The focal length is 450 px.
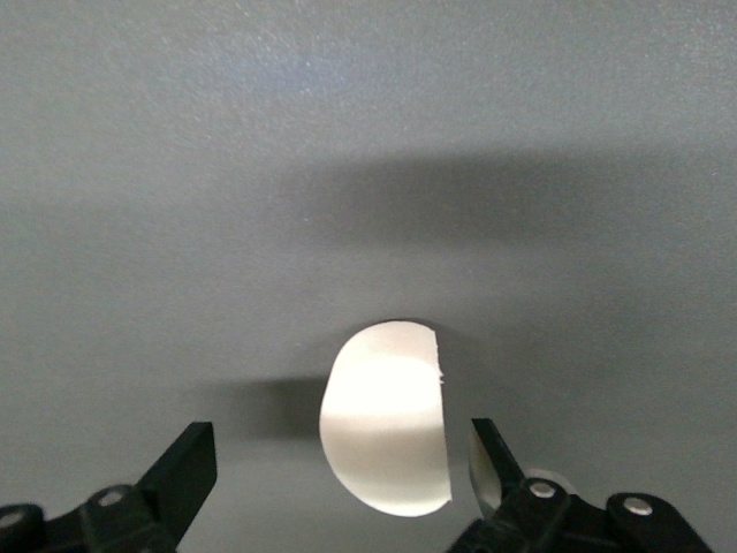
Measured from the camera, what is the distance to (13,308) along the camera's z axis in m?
0.173

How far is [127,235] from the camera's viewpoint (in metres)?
0.161

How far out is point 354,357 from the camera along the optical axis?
6.10 inches

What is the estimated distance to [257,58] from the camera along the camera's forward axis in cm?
14.0

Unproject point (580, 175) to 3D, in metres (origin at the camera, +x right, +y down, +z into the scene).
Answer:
(0.069, -0.035, 0.146)

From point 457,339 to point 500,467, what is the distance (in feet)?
0.184

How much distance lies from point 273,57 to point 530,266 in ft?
0.361

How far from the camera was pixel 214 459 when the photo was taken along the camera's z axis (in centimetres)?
15.1

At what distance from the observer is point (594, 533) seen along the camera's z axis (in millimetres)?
99

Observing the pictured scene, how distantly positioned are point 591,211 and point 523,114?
0.040 meters

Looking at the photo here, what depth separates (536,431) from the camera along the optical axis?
0.179 metres

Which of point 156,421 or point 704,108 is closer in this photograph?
point 704,108

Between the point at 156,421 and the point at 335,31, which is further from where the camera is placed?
the point at 156,421

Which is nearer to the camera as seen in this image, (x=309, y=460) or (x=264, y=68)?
(x=264, y=68)

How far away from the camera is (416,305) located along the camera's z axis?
0.539 ft

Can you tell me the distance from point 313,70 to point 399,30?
2.9cm

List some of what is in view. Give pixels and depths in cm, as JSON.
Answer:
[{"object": "bun", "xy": [386, 432], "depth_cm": 14.4}]

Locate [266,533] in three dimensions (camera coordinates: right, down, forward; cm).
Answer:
(-4.9, 11.6, 20.4)
